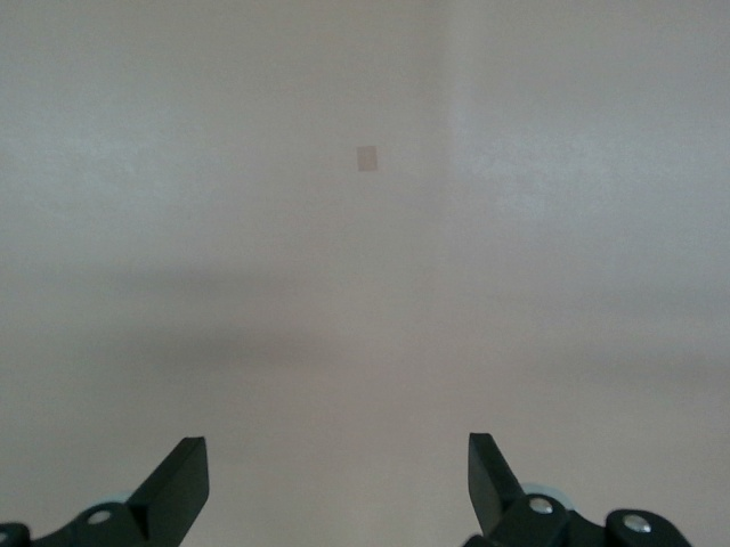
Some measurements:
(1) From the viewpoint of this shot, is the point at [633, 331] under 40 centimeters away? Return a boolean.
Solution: false
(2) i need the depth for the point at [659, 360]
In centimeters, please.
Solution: approx. 58.0 centimeters
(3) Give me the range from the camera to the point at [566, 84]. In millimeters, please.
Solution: approx. 532 millimeters
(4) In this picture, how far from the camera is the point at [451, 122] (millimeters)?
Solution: approx. 540 millimeters
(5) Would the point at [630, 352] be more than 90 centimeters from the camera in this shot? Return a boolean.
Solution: false
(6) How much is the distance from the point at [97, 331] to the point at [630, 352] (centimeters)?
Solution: approx. 70.5 centimeters
